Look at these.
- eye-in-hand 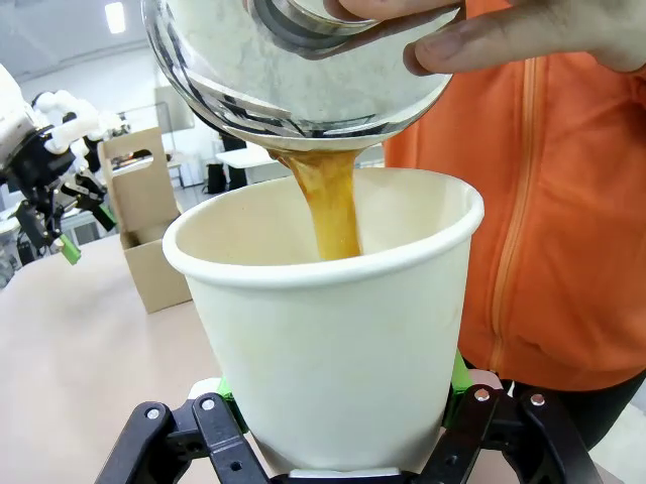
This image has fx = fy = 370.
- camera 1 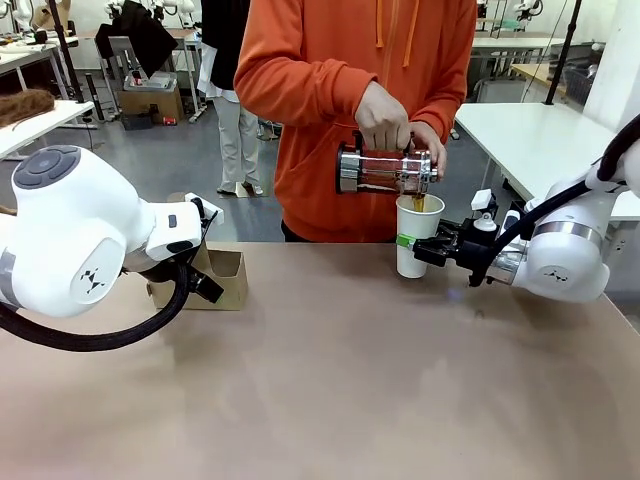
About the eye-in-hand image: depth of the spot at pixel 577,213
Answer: approx. 20.1 cm
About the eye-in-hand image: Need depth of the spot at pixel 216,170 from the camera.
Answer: approx. 498.1 cm
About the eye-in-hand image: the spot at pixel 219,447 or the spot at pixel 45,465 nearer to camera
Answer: the spot at pixel 219,447
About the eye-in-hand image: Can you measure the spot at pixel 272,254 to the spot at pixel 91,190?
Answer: approx. 46.2 cm
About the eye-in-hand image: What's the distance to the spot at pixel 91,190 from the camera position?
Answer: approx. 45.6 cm
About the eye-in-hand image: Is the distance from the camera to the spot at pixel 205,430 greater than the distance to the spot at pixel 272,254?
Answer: no
